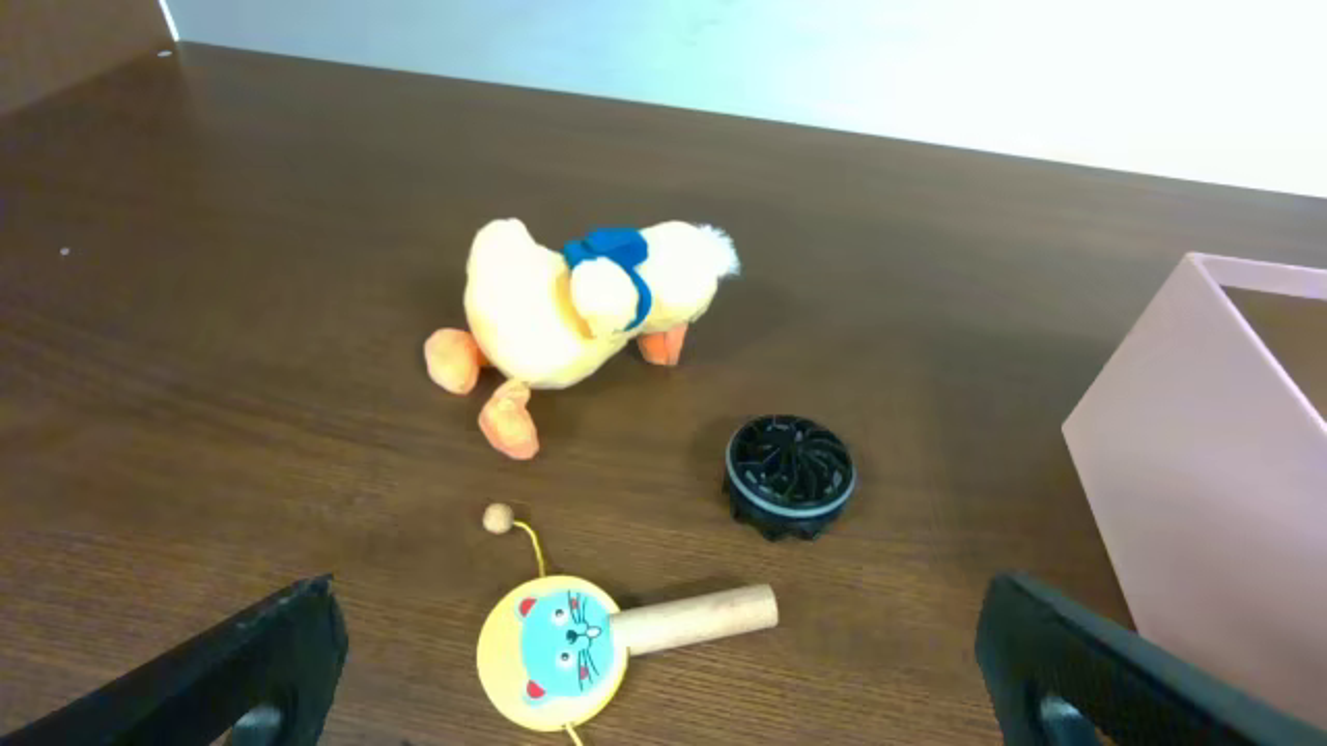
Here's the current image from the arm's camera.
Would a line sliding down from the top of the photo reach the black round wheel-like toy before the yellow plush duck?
No.
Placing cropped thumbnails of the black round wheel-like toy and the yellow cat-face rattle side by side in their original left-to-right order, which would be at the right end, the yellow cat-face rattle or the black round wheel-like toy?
The black round wheel-like toy.
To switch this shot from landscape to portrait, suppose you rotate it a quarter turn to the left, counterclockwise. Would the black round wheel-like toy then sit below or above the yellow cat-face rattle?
Above.
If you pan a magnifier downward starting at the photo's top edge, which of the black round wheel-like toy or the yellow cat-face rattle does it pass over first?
The black round wheel-like toy.
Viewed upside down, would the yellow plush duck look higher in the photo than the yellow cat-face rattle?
No.
